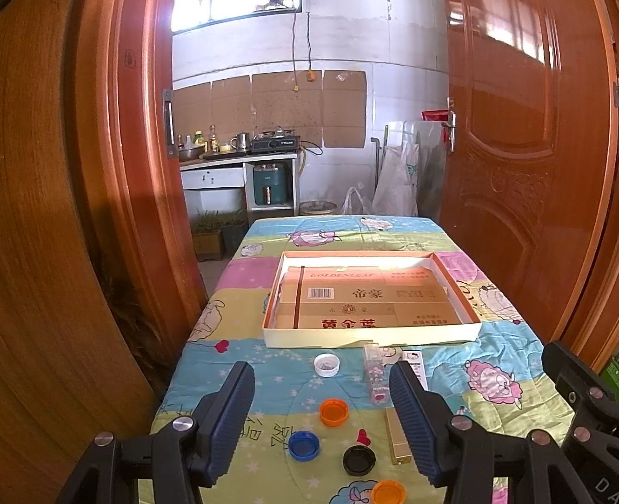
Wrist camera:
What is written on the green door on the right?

The door on the right is reddish-brown rather than green, and no writing can be seen on it.

how far between the table at (502, 367) and the point at (396, 438)

About 7.5 inches.

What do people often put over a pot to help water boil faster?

A lid

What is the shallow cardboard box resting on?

A colourful patterned cloth

Which one is farther, camera-wise: the blue cap at (304, 445) or the orange cap at (333, 412)?

The orange cap.

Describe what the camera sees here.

A surface covered with a colourful cartoon-sheep cloth holds a shallow cardboard box and several small items. Shiny reddish-brown wooden doors stand on either side, and a simple cooking area is visible behind. Black gripper parts reach in from the bottom of the view.

